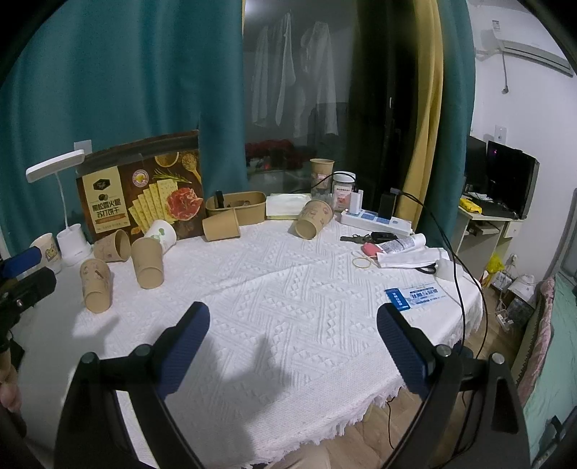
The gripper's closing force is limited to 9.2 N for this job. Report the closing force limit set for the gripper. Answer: The closing force limit is 9.2 N.
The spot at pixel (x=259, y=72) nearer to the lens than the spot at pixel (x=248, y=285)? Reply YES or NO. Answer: NO.
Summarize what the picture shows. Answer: A dark two-fingered gripper reaches over a table with a white cloth holding paper cups, a white lamp, a printed box and other small items, with teal and yellow curtains behind and a monitor to the right.
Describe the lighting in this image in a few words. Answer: Bright and fairly even indoors
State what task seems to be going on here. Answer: The gripper seems to be getting ready to handle the paper cups on the table, though no object is held yet.
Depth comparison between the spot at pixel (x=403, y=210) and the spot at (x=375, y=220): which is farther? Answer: spot at pixel (x=403, y=210)
